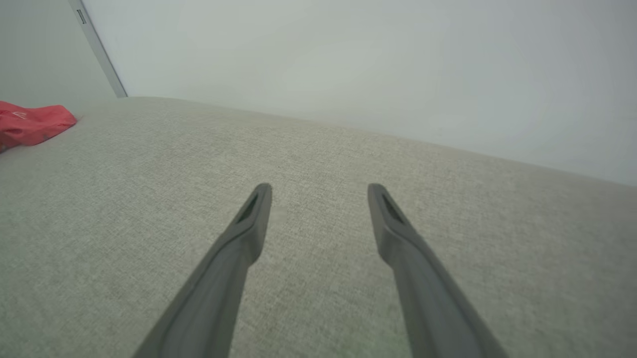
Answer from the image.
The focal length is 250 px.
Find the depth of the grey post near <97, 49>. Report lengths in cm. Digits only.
71.8
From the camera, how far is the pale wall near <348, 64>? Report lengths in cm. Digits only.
41.5
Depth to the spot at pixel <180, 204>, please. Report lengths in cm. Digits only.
19.0
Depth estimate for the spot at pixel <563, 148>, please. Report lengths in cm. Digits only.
33.4
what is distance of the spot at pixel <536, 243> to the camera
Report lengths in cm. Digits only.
14.8
